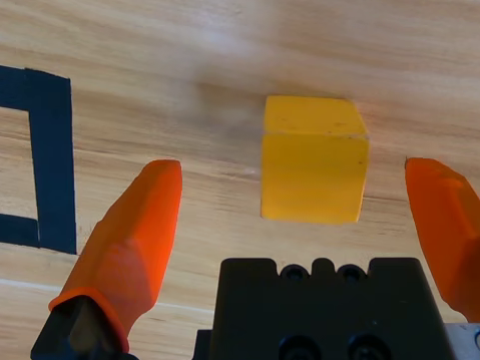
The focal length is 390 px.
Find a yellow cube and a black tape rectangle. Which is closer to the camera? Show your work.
Yellow cube: pixel (315, 159), depth ≈ 14.3 cm
Black tape rectangle: pixel (53, 152), depth ≈ 18.9 cm
Compare the depths: 14.3 < 18.9
Closer to the camera: yellow cube
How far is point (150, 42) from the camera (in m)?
0.17
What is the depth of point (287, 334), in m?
0.07
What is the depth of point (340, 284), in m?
0.08
